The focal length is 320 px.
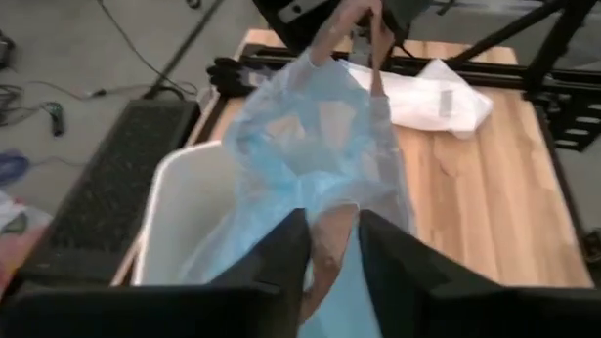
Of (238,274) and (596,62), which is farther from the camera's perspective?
(596,62)

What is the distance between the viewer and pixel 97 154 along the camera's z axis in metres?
0.920

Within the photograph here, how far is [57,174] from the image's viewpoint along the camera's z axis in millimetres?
1602

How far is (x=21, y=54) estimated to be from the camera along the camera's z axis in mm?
2260

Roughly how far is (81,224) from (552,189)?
105.3 cm

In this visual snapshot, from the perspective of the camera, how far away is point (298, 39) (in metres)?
0.232

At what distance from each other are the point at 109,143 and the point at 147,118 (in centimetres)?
12.8

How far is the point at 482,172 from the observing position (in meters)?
0.633

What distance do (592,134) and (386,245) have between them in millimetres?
1059

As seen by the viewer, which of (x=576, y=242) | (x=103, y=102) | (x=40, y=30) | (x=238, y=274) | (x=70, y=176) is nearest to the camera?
(x=238, y=274)

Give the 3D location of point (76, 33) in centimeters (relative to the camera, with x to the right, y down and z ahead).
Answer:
(-167.6, -101.5, 239.5)

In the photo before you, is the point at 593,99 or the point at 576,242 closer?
the point at 576,242

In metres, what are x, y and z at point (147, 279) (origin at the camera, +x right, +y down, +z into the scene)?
(-0.120, 0.087, 0.247)

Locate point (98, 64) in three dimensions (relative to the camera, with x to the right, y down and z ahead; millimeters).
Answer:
(-1363, -702, 2152)

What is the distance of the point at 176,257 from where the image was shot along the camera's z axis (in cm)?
29.3

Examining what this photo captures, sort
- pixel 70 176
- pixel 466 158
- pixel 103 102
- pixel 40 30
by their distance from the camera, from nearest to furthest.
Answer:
pixel 466 158
pixel 70 176
pixel 103 102
pixel 40 30

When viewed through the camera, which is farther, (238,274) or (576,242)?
(576,242)

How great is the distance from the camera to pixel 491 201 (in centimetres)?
59.2

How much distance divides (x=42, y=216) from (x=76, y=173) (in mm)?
569

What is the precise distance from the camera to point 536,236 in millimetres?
544

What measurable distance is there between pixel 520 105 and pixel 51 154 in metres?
2.071

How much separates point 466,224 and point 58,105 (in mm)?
2250

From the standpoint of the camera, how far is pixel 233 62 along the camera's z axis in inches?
31.07
